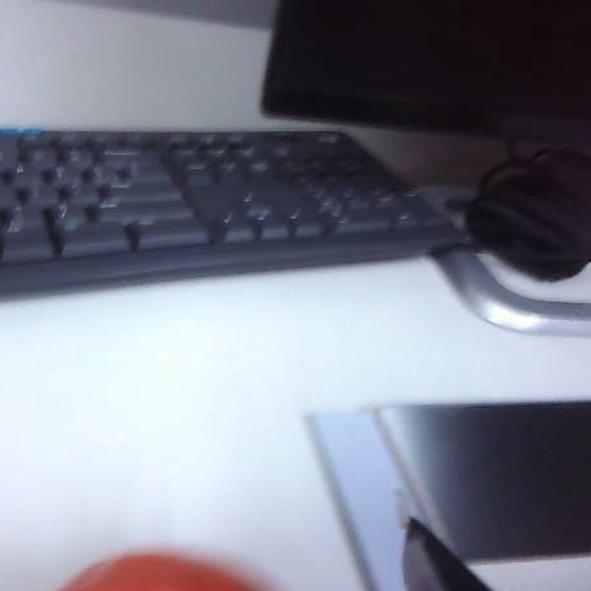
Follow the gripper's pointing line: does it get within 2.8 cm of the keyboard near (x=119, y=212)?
no
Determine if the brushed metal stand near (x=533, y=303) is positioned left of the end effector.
no
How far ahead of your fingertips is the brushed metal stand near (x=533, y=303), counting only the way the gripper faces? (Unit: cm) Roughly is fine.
22 cm
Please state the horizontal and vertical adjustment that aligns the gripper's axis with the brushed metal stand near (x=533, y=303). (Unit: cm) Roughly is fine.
17 cm to the right and 7 cm down
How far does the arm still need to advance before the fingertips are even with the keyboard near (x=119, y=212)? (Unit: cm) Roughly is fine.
21 cm
